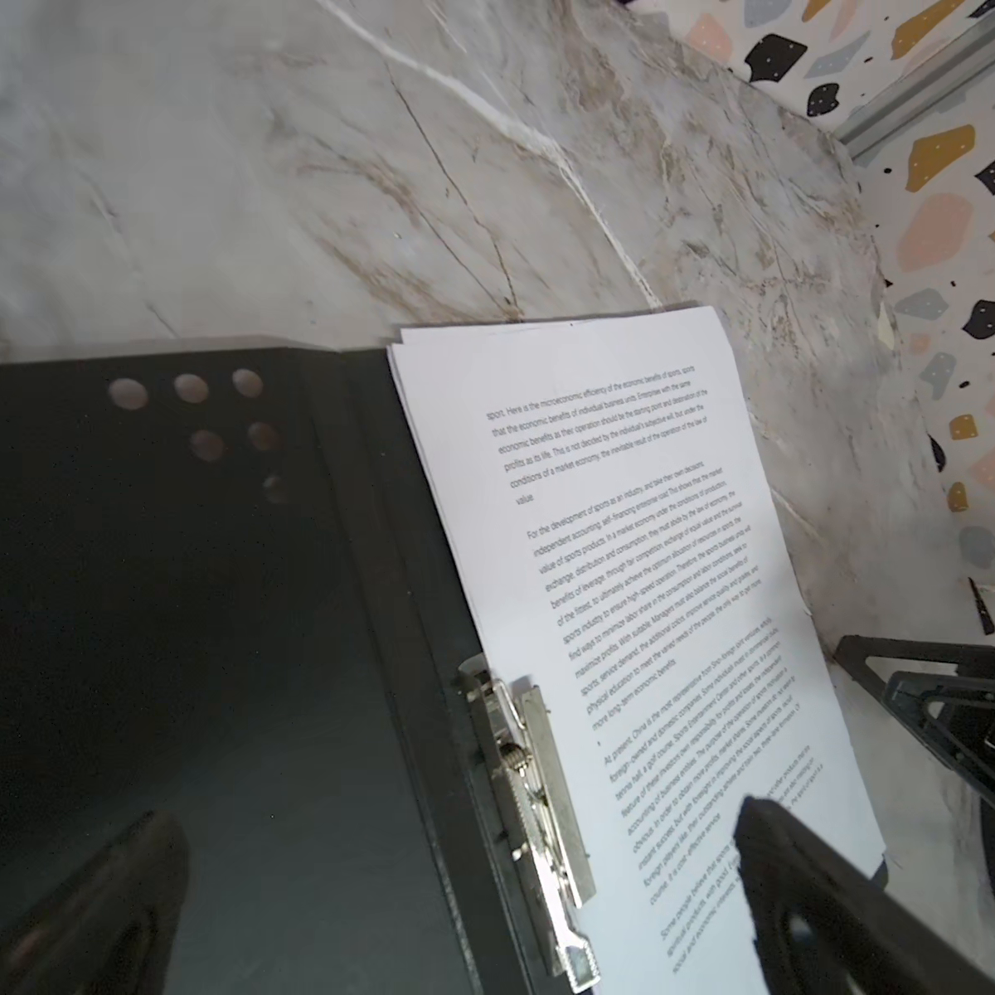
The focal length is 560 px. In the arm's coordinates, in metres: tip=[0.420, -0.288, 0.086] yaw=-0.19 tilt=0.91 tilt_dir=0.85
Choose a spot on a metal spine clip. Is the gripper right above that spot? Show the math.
Metal spine clip: pixel (509, 716)
Spot straight below the gripper: (312, 786)
Offset right in the picture: about 0.067 m
Offset up in the picture: about 0.016 m
Picture right, in the arm's axes = (cos(yaw), sin(yaw)) = (cos(-0.19), sin(-0.19)) = (0.982, -0.189)
Picture up, in the arm's axes = (-sin(yaw), cos(yaw)) = (0.189, 0.982)
Move = offset right * picture right + offset up * picture up = 0.067 * (0.982, -0.189) + 0.016 * (0.189, 0.982) = (0.069, 0.003) m
New position = tip + move = (0.420, -0.288) + (0.069, 0.003) = (0.489, -0.285) m
Distance to move = sqrt(0.069^2 + 0.003^2) = 0.069 m
Lined up (within 0.02 m)? 0.069 >= 0.02, so no
